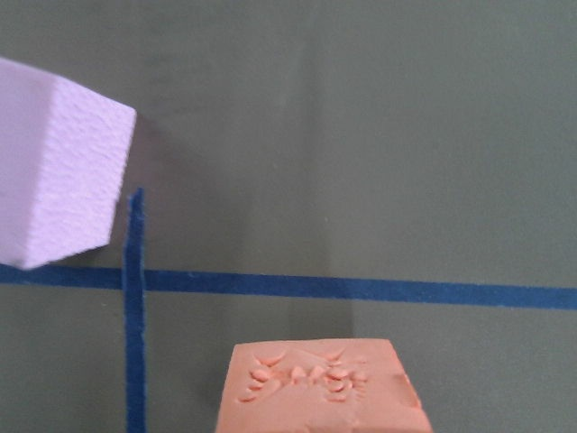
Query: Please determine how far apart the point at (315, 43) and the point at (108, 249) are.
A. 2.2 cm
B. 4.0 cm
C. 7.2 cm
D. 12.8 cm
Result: D
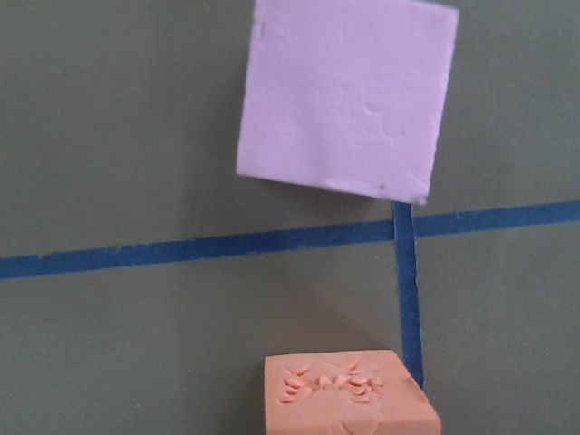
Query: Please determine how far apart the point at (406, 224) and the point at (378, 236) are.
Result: 1.4 cm.
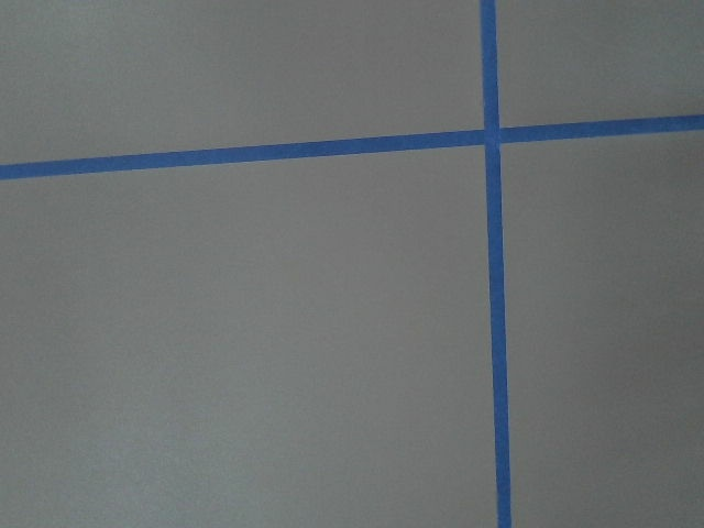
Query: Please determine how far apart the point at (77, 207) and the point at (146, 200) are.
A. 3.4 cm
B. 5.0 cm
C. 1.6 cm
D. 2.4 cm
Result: B
